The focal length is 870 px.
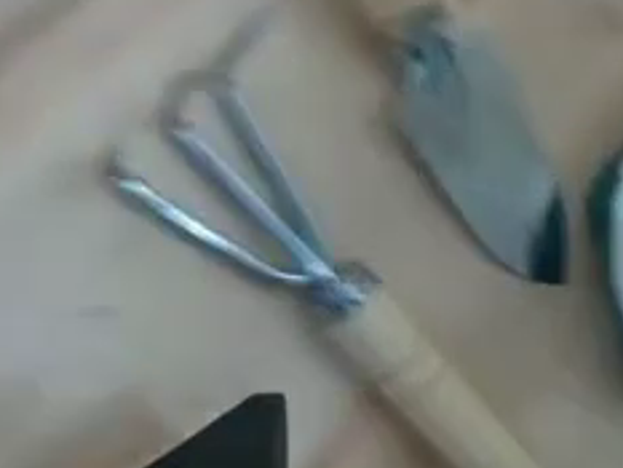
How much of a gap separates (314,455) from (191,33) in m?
0.093

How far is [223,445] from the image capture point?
8.9 cm

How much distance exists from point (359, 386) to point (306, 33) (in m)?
0.081

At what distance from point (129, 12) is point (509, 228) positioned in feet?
0.348

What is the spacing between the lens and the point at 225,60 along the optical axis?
189 mm

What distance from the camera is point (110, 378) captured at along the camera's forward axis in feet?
0.552

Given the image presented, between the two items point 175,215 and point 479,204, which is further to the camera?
point 479,204

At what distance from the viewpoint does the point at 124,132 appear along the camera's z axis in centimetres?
17.6

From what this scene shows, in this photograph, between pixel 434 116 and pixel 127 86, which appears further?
pixel 434 116

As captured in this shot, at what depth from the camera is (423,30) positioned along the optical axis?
20.6cm

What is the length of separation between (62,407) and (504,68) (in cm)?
13.9

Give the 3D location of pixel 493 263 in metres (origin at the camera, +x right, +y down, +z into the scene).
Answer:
(0.047, 0.008, 0.218)

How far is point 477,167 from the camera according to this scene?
0.219m

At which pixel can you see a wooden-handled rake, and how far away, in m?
[319,284], 0.188 m

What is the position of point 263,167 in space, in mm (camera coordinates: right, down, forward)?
(-10, -14, 190)

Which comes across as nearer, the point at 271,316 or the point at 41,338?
the point at 41,338

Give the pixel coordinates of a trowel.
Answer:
(463, 132)

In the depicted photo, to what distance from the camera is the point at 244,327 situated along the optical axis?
183mm

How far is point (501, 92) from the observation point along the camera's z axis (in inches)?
8.92
